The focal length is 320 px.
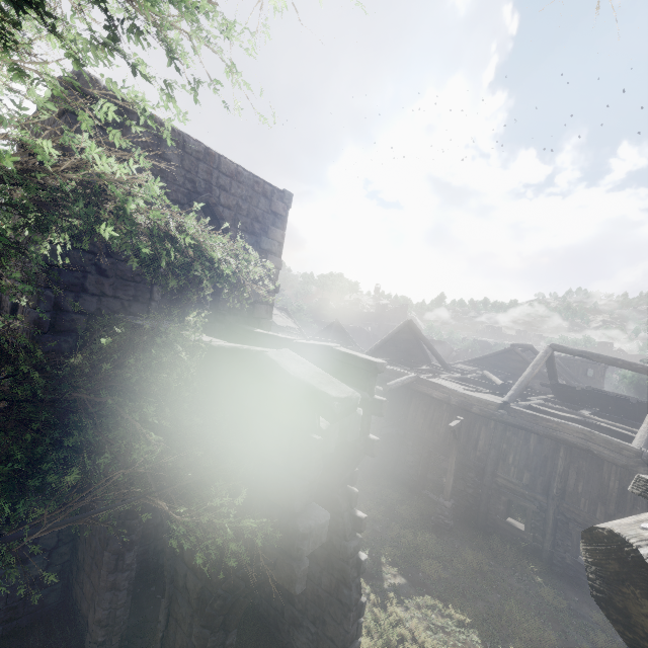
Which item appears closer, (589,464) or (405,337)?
(589,464)

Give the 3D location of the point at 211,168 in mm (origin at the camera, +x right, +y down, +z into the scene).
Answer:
(-2937, -4044, 8430)

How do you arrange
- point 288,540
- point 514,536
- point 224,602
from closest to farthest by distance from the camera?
point 288,540 → point 224,602 → point 514,536

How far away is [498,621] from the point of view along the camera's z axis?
9.68m

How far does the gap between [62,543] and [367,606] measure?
26.6ft

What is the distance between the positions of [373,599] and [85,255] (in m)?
11.8

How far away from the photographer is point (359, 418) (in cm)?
506

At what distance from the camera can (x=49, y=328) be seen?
6.23 meters

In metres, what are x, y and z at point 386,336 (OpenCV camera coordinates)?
(4.45, 0.91, 23.17)

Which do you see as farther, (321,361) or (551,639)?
(551,639)

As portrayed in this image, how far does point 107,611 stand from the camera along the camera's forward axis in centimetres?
590

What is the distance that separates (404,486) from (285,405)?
15.8m

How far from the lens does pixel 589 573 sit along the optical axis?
1.64 meters

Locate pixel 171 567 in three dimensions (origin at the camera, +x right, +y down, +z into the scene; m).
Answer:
(-2.23, 3.56, 4.73)

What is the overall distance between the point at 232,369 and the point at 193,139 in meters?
6.60

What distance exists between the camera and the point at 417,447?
56.6 ft

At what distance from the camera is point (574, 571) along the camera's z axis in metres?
11.9

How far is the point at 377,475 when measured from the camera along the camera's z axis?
1797 centimetres

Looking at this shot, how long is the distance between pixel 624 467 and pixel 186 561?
46.7 ft

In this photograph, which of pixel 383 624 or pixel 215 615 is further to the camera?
pixel 383 624

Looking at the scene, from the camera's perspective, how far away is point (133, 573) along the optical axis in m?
6.20

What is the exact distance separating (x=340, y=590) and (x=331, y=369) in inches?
178

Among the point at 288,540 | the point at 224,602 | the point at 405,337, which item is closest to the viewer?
the point at 288,540
